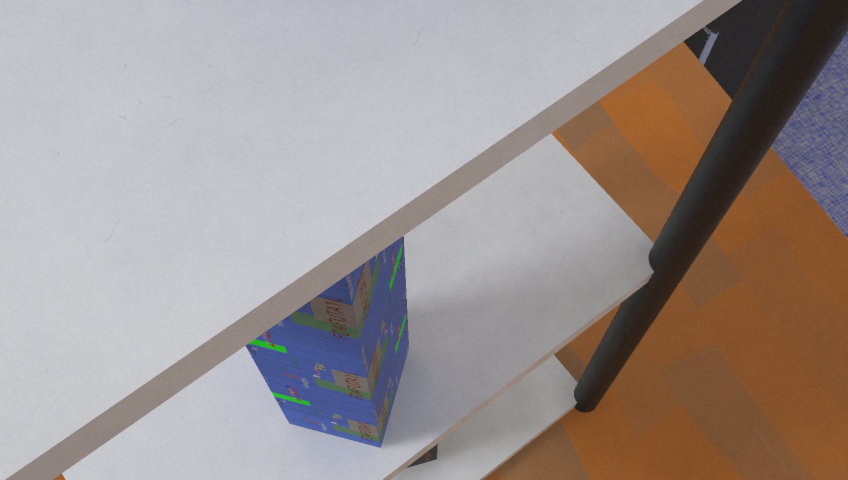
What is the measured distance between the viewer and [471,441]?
64.1cm

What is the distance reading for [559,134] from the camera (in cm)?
74.8

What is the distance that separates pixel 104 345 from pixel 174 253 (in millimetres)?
21

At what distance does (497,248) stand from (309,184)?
25.9cm

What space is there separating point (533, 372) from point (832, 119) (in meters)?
1.268

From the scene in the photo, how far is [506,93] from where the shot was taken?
0.633 feet

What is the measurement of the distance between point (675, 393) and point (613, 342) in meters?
0.164

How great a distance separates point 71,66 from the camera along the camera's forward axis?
0.195 metres

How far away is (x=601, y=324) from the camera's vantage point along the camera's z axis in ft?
2.254

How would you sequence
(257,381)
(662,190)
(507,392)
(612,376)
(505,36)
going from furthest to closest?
(662,190) → (507,392) → (612,376) → (257,381) → (505,36)

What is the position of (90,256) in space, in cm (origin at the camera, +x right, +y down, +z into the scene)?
(-6.1, 0.3, 17.9)

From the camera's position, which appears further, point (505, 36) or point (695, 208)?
point (695, 208)

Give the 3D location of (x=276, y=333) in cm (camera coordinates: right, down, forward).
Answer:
(-4.3, 2.7, 28.3)

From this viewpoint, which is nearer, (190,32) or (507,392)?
(190,32)

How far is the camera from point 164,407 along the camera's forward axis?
40.9 centimetres

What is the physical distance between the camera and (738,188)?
0.351m

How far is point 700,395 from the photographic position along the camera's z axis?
26.25 inches

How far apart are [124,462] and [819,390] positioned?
0.477m

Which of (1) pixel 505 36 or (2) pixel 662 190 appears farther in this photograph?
(2) pixel 662 190

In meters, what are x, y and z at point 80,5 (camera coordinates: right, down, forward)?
(-0.071, -0.048, 0.201)

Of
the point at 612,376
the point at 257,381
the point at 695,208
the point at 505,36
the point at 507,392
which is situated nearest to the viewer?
the point at 505,36

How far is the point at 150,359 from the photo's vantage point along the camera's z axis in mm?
171
